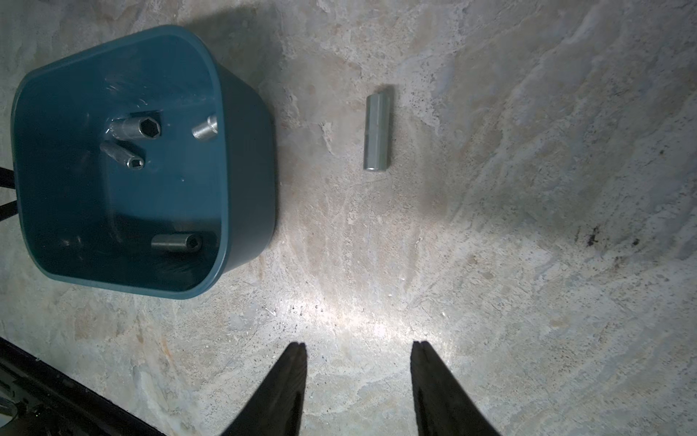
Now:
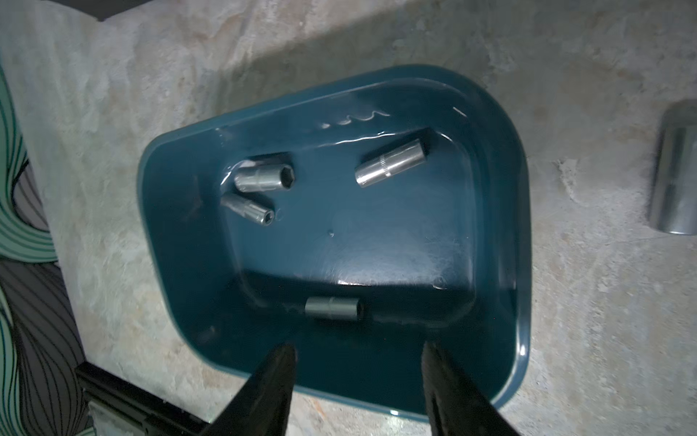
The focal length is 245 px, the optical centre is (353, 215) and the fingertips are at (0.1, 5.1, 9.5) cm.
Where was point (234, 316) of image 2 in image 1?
[99, 249]
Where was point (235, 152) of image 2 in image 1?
[117, 107]
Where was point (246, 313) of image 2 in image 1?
[110, 248]
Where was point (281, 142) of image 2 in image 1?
[148, 99]
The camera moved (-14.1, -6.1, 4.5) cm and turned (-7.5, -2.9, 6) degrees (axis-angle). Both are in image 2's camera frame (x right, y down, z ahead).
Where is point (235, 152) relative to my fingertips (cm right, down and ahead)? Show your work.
Same point in image 1: (117, 107)
Lens distortion: small
With the camera's turn undone = (117, 107) rotated by (7.5, 2.9, -6) degrees = (115, 98)
Disparity in x = 115 − 235 = -120 px
Pixels from centre = 115 − 353 = -238 px
Depth = (focal length × move right − pixels from centre × move ahead) ÷ disparity = (245 × (-14.1) − (-238) × 4.5) ÷ (-120) = (-3454.5 − (-1071)) ÷ (-120) = -2383.5 ÷ (-120) = 19.9 cm
Right of the camera ≈ -9.5 cm
Down from the camera ≈ -4.7 cm
Offset = (right, down, depth) − fingertips = (-9.5, -4.7, 19.9) − (0.1, 5.1, 9.5) = (-9.6, -9.8, 10.4) cm
Would closing now pinch that exact spot? no
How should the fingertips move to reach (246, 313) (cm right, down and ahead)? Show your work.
Same point in image 1: (110, 248)
Lens distortion: small
With the camera's turn undone = (110, 248) rotated by (7.5, 2.9, -6) degrees = (140, 238)
Disparity in x = 140 − 246 = -106 px
Pixels from centre = 140 − 353 = -213 px
Depth = (focal length × move right − pixels from centre × move ahead) ÷ disparity = (245 × (-14.1) − (-213) × 4.5) ÷ (-106) = (-3454.5 − (-958.5)) ÷ (-106) = -2496 ÷ (-106) = 23.5 cm
Right of the camera ≈ -10.3 cm
Down from the camera ≈ 8.8 cm
Offset = (right, down, depth) − fingertips = (-10.3, 8.8, 23.5) − (0.1, 5.1, 9.5) = (-10.4, 3.7, 14.0) cm
Would closing now pinch that exact spot? no
